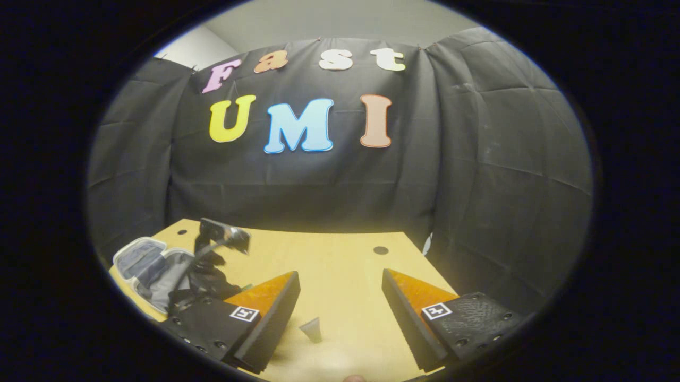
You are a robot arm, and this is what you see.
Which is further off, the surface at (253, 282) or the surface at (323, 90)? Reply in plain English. The more distant is the surface at (323, 90).
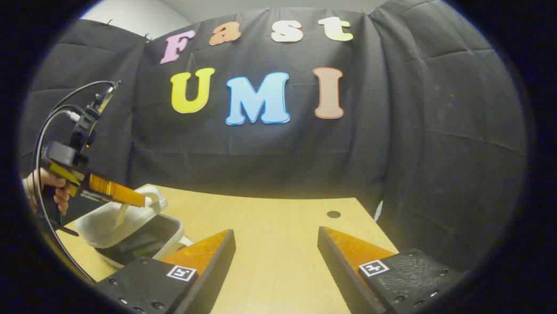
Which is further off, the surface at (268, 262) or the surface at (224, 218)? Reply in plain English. The more distant is the surface at (224, 218).
